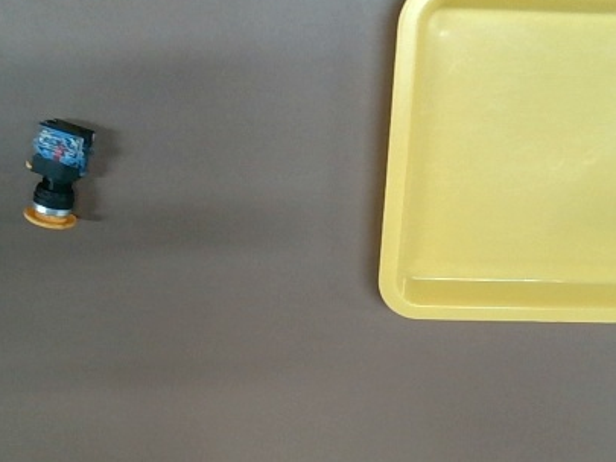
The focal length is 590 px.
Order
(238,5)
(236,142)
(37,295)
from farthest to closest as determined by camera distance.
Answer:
(37,295)
(236,142)
(238,5)

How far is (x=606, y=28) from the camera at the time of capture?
432 millimetres

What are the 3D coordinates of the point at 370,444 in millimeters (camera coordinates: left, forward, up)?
(-62, 569, -212)

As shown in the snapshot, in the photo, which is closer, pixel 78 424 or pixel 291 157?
pixel 291 157

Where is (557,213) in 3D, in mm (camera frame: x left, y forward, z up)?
(-206, 483, 14)

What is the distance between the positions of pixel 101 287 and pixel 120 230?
59 millimetres

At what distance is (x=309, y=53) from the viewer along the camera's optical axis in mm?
440

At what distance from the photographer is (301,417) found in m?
0.557

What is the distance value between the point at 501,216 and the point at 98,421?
41.9cm

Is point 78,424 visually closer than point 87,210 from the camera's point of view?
No

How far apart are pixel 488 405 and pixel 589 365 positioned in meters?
0.099

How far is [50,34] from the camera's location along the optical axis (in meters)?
0.437

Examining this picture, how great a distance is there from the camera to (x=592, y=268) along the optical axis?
502 mm

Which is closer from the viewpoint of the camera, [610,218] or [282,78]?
[282,78]

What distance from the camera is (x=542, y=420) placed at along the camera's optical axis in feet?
1.831

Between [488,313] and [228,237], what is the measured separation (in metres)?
0.227

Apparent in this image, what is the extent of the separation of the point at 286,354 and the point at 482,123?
260 mm

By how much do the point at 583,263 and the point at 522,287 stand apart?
0.184 ft

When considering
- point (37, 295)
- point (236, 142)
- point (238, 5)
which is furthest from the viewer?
point (37, 295)

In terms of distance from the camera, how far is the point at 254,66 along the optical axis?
44.4 cm

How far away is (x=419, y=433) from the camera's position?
564mm

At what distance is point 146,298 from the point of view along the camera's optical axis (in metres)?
0.512

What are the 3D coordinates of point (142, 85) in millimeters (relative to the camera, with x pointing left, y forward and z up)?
(124, 449, 108)
